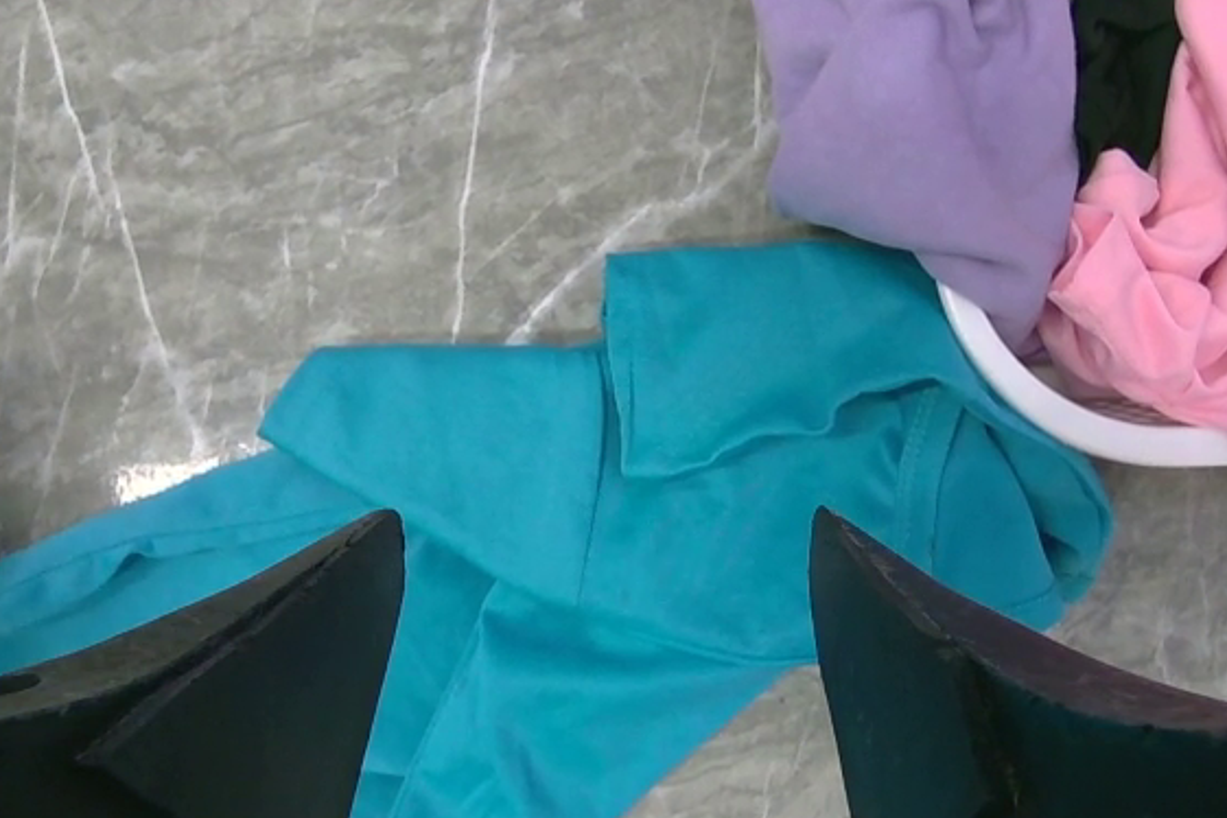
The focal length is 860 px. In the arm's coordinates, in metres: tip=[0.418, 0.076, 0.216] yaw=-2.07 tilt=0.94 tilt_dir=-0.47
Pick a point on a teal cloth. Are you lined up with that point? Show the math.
Teal cloth: at (606, 501)
Where the gripper would land if lowered straight down: (644, 506)
Error right in the image ≈ -0.013 m
Error up in the image ≈ 0.002 m
Image right, in the arm's axes = (cos(yaw), sin(yaw)) = (cos(-2.07), sin(-2.07)) = (-0.479, -0.878)
Image up, in the arm's axes = (-sin(yaw), cos(yaw)) = (0.878, -0.479)
Move = error right × image right + error up × image up = -0.013 × (-0.479, -0.878) + 0.002 × (0.878, -0.479) = (0.008, 0.010) m
New position = tip + move = (0.418, 0.076) + (0.008, 0.010) = (0.426, 0.086) m
Length of the move = √(0.008² + 0.010²) = 0.013 m
Lined up (within 0.02 m)? 0.013 < 0.02, so yes
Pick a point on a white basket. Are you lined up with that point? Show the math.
White basket: at (1123, 431)
Where the gripper would land if lowered straight down: (644, 506)
Error right in the image ≈ 0.149 m
Error up in the image ≈ 0.024 m
Image right, in the arm's axes = (cos(yaw), sin(yaw)) = (cos(-2.07), sin(-2.07)) = (-0.479, -0.878)
Image up, in the arm's axes = (-sin(yaw), cos(yaw)) = (0.878, -0.479)
Move = error right × image right + error up × image up = 0.149 × (-0.479, -0.878) + 0.024 × (0.878, -0.479) = (-0.050, -0.142) m
New position = tip + move = (0.418, 0.076) + (-0.050, -0.142) = (0.368, -0.066) m
Length of the move = √((-0.050)² + (-0.142)²) = 0.151 m
Lined up (within 0.02 m)? 0.151 ≥ 0.02, so no
